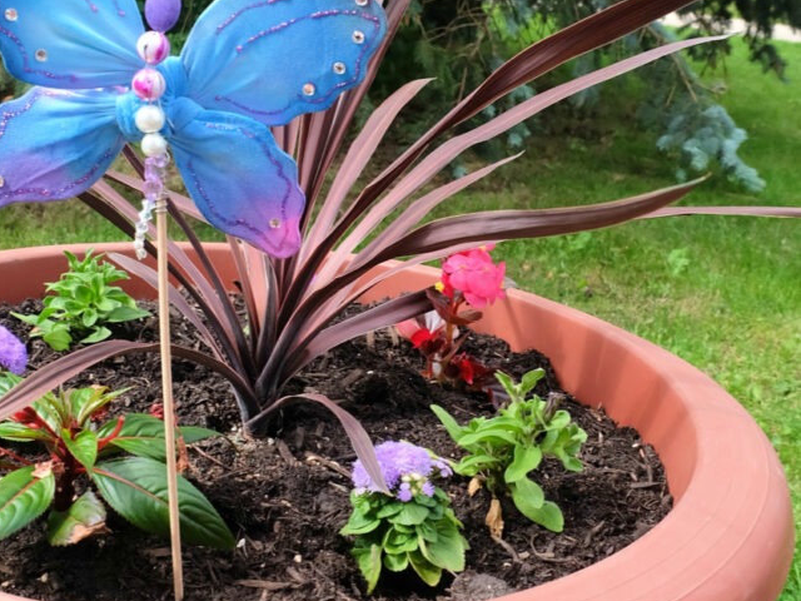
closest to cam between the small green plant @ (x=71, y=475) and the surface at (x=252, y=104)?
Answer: the surface at (x=252, y=104)
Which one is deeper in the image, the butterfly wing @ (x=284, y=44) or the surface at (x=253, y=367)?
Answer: the surface at (x=253, y=367)
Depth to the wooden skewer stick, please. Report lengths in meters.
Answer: about 0.672m
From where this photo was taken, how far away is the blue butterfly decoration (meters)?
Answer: about 0.646m
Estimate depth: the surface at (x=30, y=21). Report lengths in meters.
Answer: about 0.639m
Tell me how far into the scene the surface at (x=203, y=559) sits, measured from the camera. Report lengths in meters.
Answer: about 0.755m
